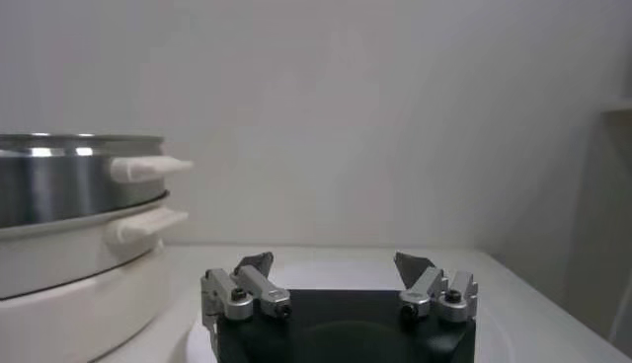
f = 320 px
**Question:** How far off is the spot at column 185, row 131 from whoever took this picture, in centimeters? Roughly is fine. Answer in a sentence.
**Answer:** Relative to the camera, the spot at column 185, row 131 sits at a depth of 65 cm.

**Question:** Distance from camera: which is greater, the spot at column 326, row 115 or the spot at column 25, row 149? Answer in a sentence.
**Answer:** Comparing how far the spot at column 326, row 115 and the spot at column 25, row 149 are from the camera, the farther is the spot at column 326, row 115.

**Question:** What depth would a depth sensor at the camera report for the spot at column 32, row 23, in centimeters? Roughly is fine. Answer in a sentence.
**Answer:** Relative to the camera, the spot at column 32, row 23 sits at a depth of 64 cm.

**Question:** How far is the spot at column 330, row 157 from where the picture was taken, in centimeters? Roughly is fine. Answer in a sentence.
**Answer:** The spot at column 330, row 157 is at a depth of 65 cm.

